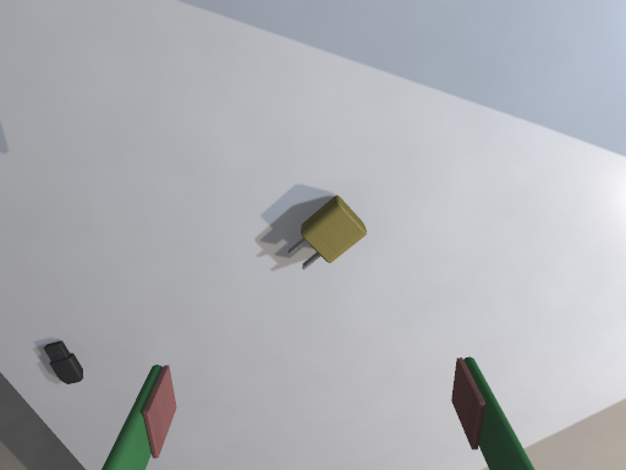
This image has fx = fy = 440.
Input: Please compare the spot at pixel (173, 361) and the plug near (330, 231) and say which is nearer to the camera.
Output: plug near (330, 231)
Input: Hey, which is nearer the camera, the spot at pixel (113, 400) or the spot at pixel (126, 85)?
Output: spot at pixel (126, 85)
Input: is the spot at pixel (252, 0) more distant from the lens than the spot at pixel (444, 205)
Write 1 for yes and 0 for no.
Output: 0
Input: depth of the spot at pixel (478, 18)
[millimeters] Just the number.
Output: 228
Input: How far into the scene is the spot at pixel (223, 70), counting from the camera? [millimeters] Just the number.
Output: 236
